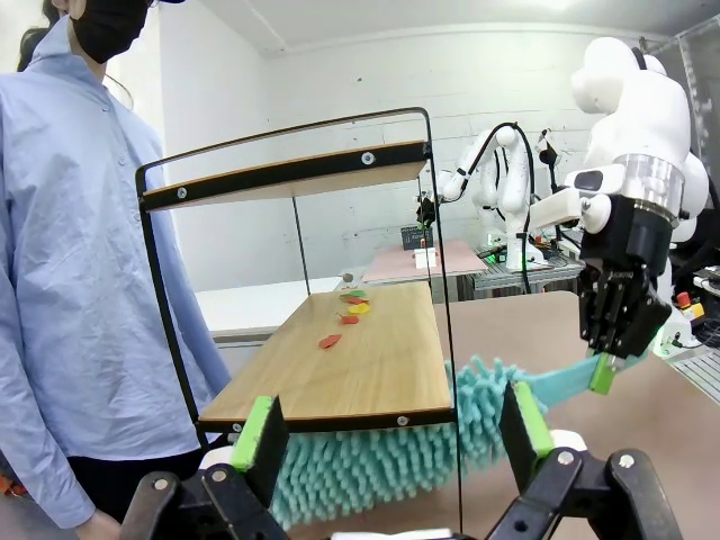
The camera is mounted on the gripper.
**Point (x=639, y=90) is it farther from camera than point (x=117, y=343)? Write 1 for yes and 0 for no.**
0

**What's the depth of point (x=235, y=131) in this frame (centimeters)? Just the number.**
270.3

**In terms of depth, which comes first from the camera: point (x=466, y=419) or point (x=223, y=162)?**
point (x=466, y=419)

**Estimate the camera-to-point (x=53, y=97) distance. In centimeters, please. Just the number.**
37.0

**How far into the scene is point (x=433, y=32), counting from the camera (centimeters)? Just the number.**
319.6

